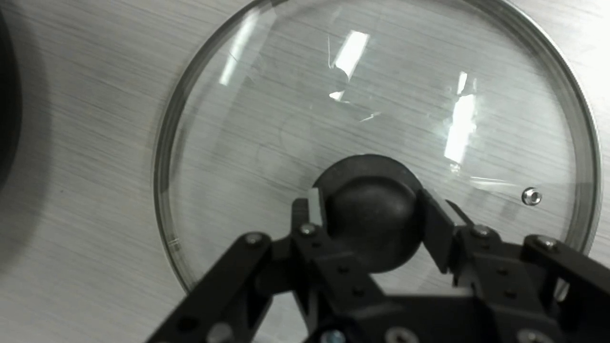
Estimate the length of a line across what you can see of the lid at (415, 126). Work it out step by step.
True span ≈ 24.6 cm
Endpoints: (156, 151), (588, 110)
Span in the image = √((588 − 156)² + (151 − 110)²) = 434 px
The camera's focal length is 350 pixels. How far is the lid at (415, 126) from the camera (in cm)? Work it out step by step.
Depth = focal length × true span / span in the image = 350 × 24.6 / 434 = 19.8 cm
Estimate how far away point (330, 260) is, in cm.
10.2
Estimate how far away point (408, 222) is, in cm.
15.3
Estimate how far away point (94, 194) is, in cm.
24.4
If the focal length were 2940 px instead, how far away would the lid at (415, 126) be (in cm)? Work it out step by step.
Depth = focal length × true span / span in the image = 2940 × 24.6 / 434 = 166.6 cm
